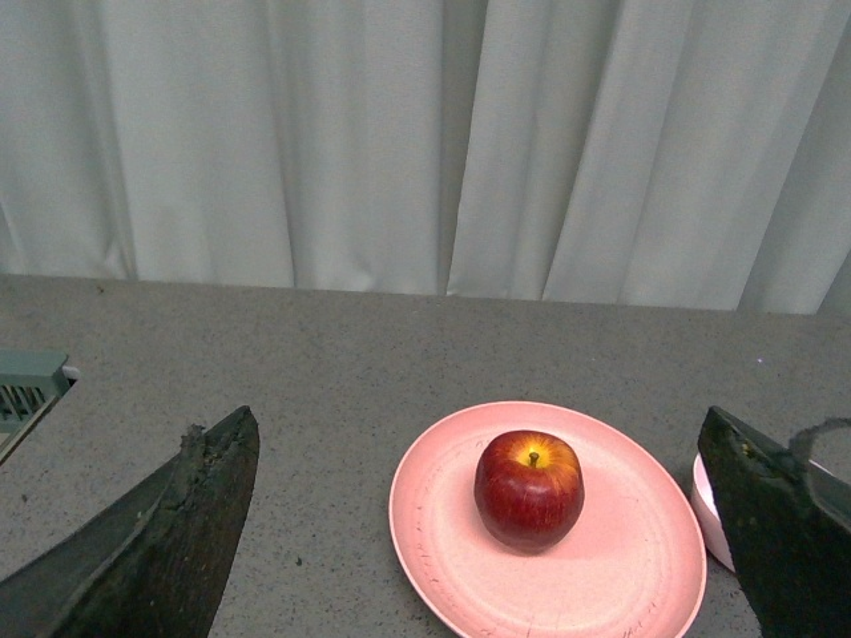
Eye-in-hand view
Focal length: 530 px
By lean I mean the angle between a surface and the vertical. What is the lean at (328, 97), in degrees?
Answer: 0 degrees
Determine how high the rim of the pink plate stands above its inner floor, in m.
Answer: 0.023 m
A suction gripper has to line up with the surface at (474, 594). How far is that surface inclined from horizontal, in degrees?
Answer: 3 degrees
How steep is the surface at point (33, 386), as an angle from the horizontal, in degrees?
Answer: 89 degrees
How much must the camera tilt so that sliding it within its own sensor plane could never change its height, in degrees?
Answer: 57 degrees
